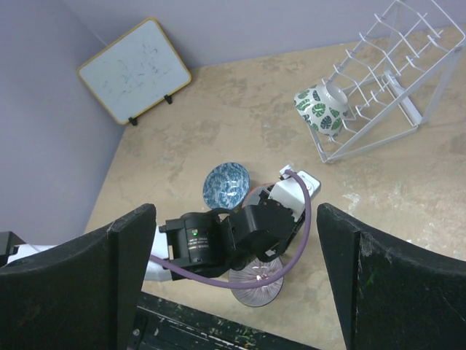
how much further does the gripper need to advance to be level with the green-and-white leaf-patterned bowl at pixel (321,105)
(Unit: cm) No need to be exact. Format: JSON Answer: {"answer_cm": 35}
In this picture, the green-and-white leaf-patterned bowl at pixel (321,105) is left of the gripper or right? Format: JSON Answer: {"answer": "right"}
